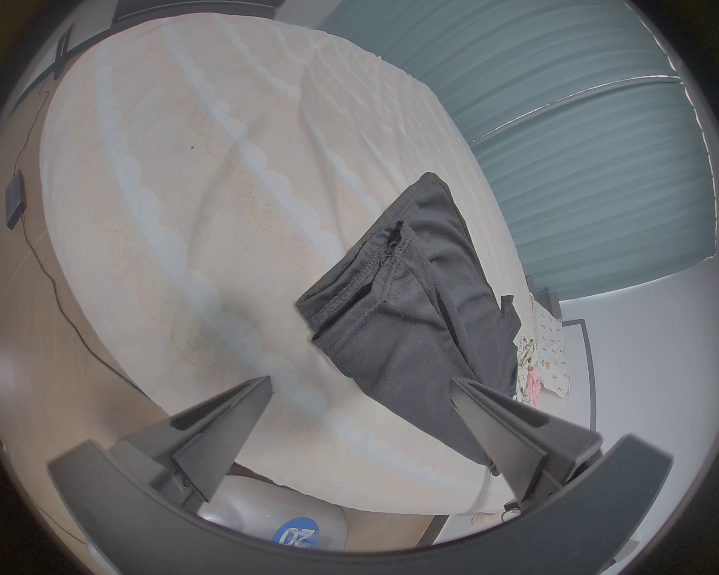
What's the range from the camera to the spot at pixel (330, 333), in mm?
I'd say 117 millimeters.
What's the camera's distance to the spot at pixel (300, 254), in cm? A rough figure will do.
The depth is 12 centimeters.
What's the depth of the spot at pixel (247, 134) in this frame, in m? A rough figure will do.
About 0.11 meters.
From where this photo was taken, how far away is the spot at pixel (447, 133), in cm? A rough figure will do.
Estimated at 57 centimeters.
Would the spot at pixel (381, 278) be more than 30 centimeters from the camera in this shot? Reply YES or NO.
NO
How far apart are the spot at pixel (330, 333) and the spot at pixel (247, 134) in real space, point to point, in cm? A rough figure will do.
Around 15 centimeters.
